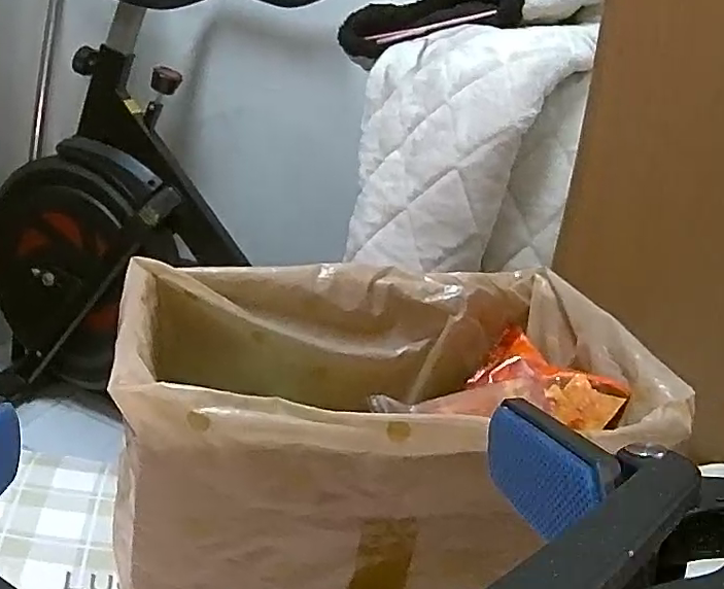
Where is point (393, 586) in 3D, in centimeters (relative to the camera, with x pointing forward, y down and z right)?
(37.7, 15.0, 1.9)

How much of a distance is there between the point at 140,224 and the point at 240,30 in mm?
478

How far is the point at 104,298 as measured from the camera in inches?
55.56

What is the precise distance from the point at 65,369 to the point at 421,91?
971 millimetres

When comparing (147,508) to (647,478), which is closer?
(647,478)

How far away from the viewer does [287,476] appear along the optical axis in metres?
0.334

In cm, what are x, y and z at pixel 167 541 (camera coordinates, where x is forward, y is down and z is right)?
(34.0, 11.7, -8.8)

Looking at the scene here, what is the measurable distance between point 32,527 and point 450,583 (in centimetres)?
33.6

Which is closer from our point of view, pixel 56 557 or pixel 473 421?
pixel 473 421

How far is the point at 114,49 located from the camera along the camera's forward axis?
1267mm

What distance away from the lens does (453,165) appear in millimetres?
924

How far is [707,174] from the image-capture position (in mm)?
723

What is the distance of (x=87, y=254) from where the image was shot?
54.20 inches

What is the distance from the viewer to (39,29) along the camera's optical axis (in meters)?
1.553

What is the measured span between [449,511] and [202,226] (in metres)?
1.043

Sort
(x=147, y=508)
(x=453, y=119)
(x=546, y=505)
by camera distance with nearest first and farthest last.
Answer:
(x=546, y=505)
(x=147, y=508)
(x=453, y=119)

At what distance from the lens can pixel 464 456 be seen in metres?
0.349
